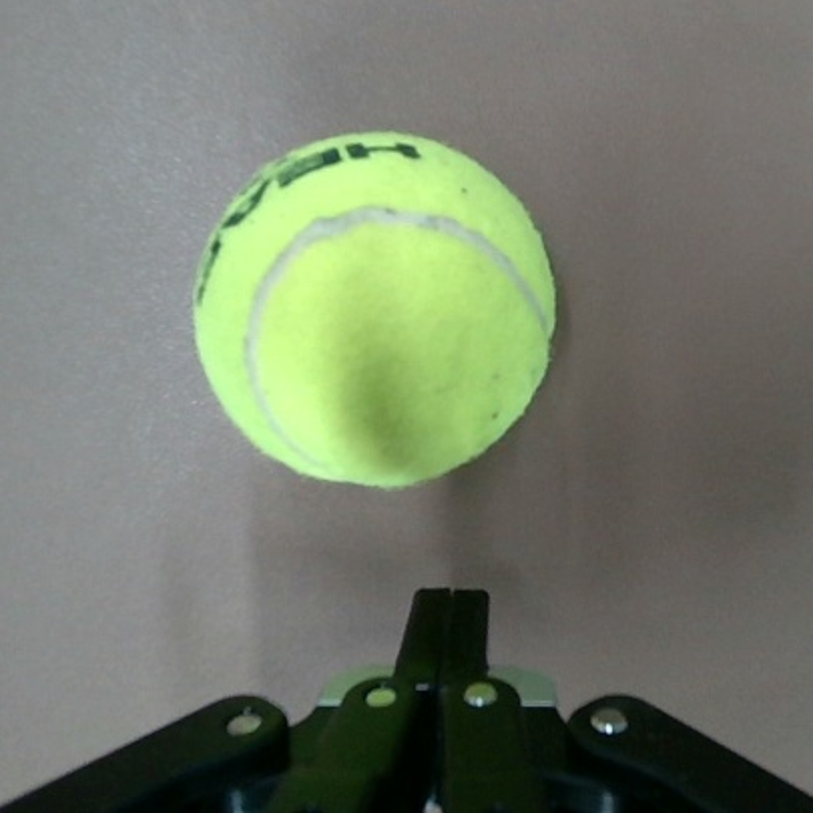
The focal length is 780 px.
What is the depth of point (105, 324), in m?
0.172
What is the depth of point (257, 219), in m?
0.130
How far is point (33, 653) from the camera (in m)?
0.174
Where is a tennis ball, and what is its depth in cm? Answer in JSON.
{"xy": [374, 306], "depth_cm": 12.5}
